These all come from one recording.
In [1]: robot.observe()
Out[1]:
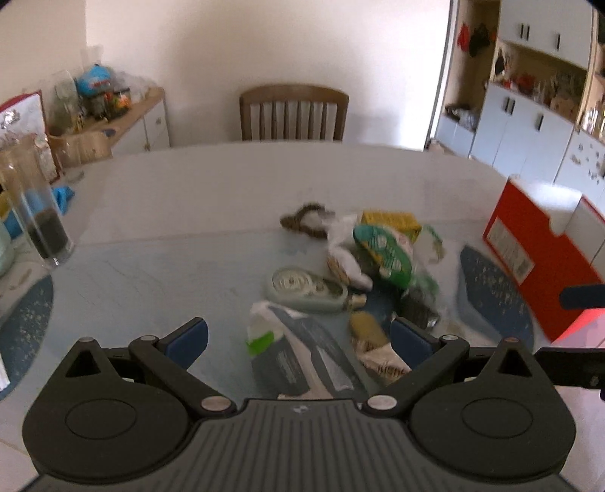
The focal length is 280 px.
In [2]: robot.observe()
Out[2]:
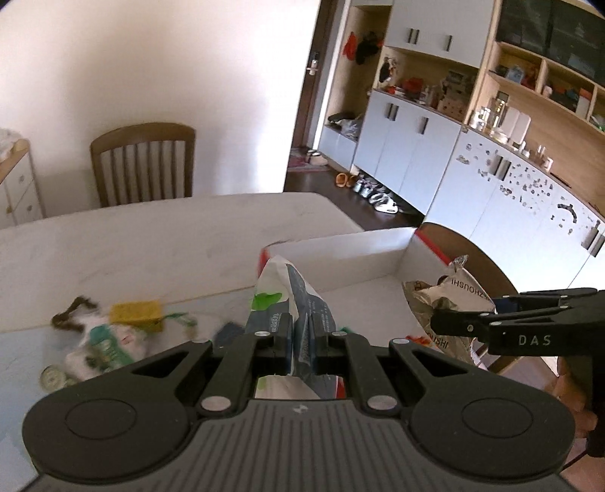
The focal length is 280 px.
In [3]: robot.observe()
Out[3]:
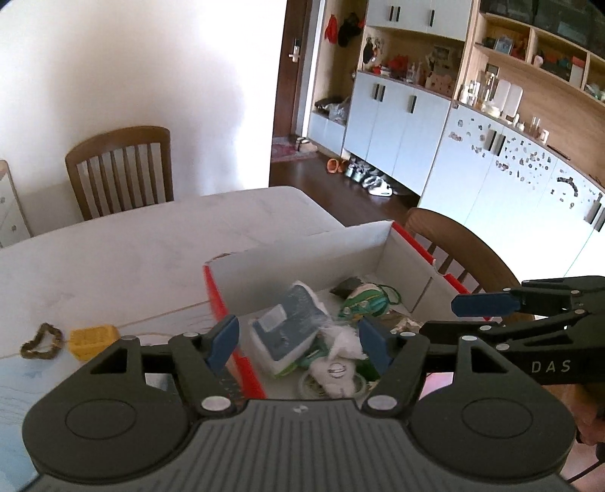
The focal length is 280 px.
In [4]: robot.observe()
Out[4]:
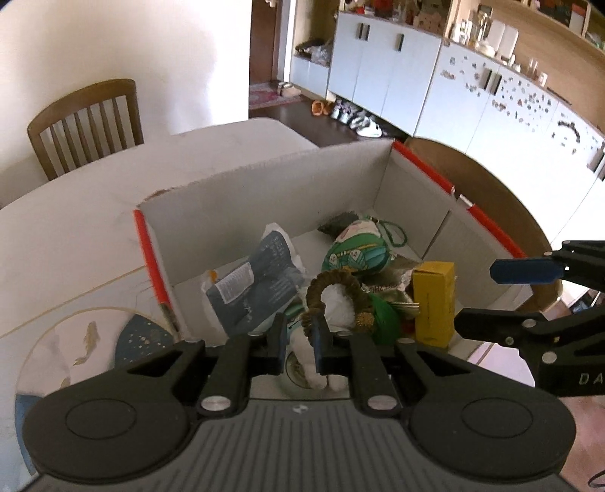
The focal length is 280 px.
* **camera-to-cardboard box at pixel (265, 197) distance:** 10 inches
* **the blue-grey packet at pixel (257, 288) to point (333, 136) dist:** 84 inches
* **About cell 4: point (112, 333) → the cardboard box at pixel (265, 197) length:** 8 inches
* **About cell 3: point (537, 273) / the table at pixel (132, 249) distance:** 81 inches
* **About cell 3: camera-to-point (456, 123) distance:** 62 inches
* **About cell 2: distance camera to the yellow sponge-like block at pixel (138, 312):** 13 inches
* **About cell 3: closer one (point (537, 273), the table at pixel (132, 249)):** the table at pixel (132, 249)
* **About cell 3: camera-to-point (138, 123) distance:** 37 inches
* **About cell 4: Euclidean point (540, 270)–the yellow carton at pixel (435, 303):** 4 inches
